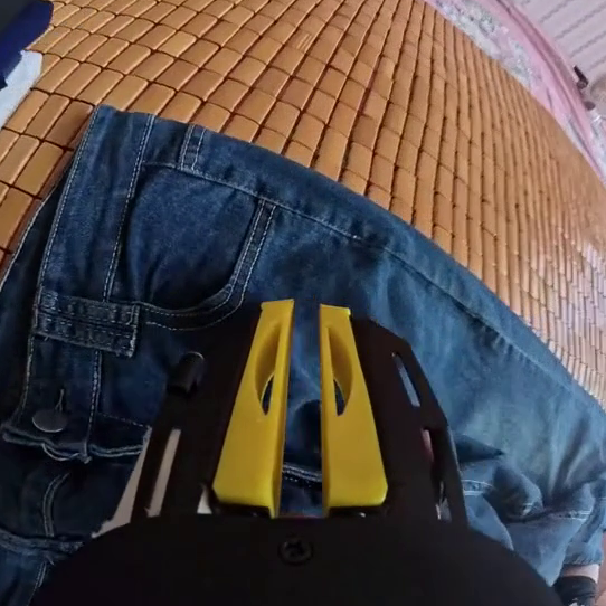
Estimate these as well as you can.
Prompt: Is it point column 519, row 277 or point column 369, row 149 that's closer to the camera?
Response: point column 369, row 149

Prompt: How far is point column 235, row 529 from where the picture was taken?
Response: 4.8 cm

Prompt: Who's closer to the camera, point column 193, row 437 or point column 432, row 158?
Response: point column 193, row 437

Prompt: Please report the distance between the lens and point column 422, row 221.
Response: 26.1 cm

Prompt: What distance is point column 490, row 115 from the camera at?
Response: 36.9 cm

